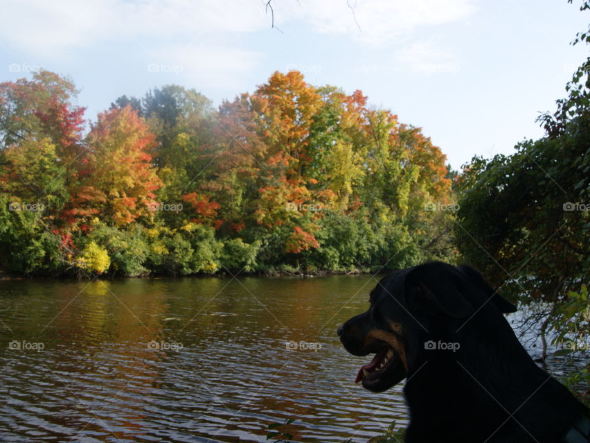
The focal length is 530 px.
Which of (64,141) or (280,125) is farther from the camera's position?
(280,125)

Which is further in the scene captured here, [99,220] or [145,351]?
[99,220]

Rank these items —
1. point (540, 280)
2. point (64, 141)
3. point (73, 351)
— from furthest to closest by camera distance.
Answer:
point (64, 141)
point (73, 351)
point (540, 280)

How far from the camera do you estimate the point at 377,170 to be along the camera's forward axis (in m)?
42.0

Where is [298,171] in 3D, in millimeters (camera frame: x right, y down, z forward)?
(267, -3499, 37441)

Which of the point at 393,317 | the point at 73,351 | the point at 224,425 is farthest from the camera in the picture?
the point at 73,351

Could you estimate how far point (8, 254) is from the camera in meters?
27.2

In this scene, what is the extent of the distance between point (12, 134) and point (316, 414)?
109ft

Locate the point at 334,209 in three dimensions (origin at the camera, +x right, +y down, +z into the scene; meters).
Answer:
(2.83, -0.89, 38.03)

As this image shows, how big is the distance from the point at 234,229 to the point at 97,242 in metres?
8.98

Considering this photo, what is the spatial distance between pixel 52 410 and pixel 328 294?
16.2 meters

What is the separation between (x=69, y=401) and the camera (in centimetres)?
785

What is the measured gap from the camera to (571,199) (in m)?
8.49

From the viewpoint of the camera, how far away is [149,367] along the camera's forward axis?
9.89 m

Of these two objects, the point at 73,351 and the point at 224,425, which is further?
the point at 73,351

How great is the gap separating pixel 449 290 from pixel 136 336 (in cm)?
1136

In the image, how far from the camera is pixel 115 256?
91.9ft

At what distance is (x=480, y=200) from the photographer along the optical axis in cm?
926

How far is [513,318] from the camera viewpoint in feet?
45.3

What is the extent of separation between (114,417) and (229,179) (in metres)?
25.3

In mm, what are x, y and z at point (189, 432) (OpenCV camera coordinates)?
(-1345, 2689, 6785)

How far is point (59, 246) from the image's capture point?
26924 millimetres

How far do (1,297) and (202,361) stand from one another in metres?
12.1
